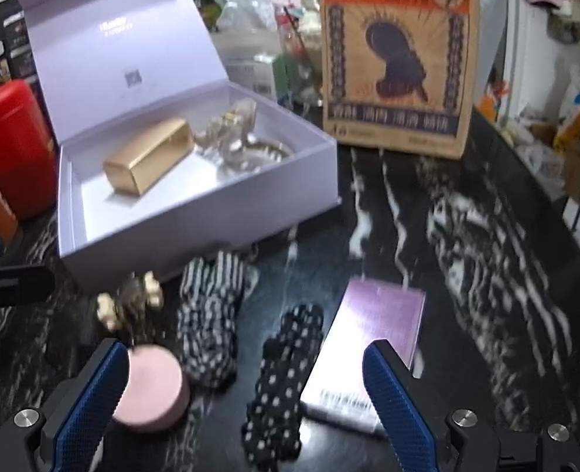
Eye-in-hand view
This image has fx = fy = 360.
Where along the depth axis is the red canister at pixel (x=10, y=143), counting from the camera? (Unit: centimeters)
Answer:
Its depth is about 28.6 centimeters.
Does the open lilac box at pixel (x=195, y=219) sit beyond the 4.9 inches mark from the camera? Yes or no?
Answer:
Yes.
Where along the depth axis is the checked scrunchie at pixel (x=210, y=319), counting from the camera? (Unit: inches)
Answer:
Roughly 7.8 inches.
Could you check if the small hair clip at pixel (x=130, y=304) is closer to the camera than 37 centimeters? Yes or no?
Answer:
Yes.
